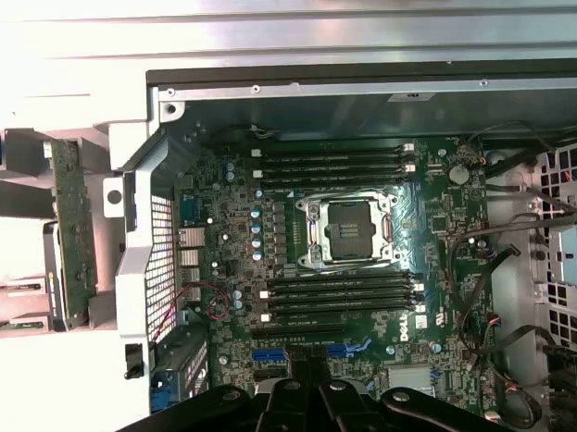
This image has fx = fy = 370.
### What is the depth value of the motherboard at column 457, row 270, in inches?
Roughly 14.3 in

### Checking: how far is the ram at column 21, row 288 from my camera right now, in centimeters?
Roughly 34.5 cm

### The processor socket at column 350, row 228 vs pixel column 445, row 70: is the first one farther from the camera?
Yes

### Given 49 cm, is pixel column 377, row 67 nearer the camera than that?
Yes

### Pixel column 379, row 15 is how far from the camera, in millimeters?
Roughly 388 mm

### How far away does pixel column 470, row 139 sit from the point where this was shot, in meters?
Roughly 0.358 m

